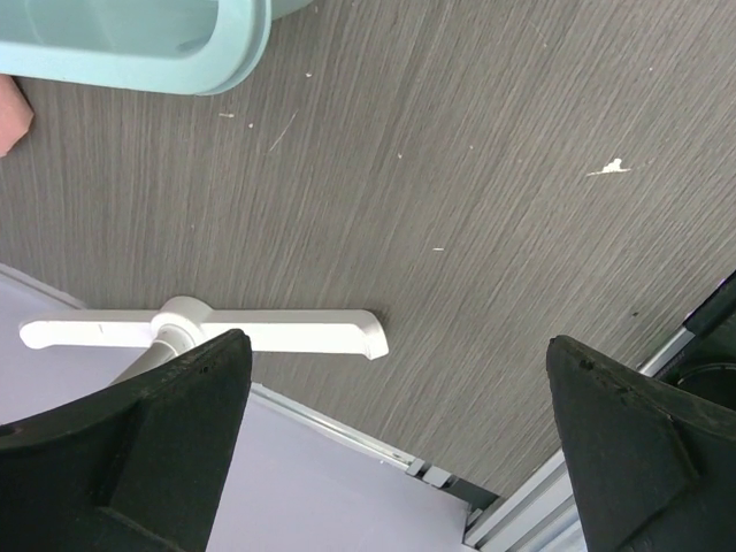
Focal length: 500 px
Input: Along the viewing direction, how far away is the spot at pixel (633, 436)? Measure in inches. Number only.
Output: 3.5
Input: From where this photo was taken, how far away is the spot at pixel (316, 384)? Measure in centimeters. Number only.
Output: 45.4
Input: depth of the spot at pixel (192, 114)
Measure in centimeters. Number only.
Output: 34.3
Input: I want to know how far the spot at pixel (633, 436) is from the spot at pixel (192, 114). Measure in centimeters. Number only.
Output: 33.4
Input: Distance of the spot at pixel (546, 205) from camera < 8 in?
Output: no
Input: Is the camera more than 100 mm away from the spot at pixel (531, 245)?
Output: yes
